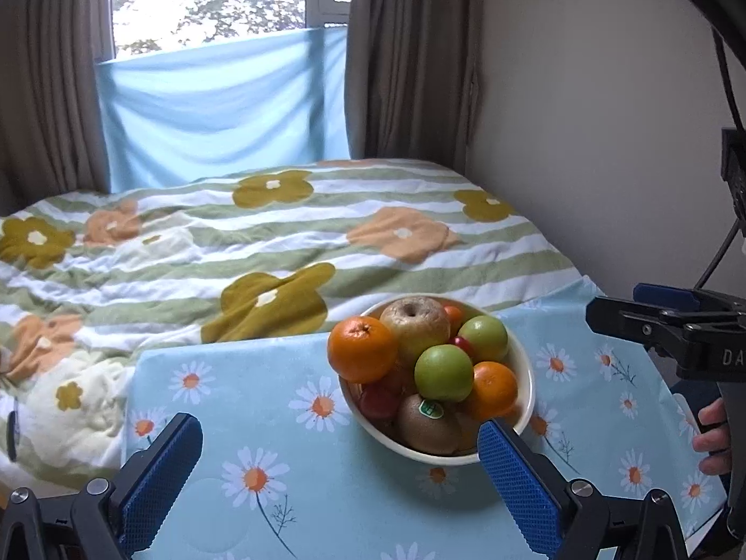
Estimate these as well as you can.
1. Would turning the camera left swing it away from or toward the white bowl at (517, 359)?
Away from.
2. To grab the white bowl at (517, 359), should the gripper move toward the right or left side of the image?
Right.
